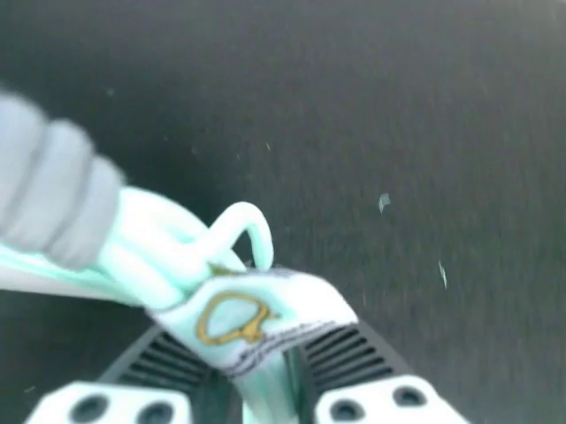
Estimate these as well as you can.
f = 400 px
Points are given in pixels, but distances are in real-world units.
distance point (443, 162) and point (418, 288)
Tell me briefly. Straight-line distance, point (443, 162) to point (418, 288): 3.0 inches.
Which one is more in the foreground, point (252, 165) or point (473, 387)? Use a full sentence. When point (252, 165) and point (473, 387) are compared by distance to the camera, the closer is point (473, 387).
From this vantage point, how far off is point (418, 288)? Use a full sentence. In camera coordinates, point (418, 288) has a depth of 8.4 inches.
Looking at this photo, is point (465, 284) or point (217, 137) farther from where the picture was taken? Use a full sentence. Of point (465, 284) and point (217, 137), the one sitting further away is point (217, 137).
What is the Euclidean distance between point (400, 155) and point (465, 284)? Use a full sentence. Point (465, 284) lies at a distance from point (400, 155) of about 3.2 inches.
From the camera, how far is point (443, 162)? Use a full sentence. The depth of point (443, 162) is 9.3 inches.
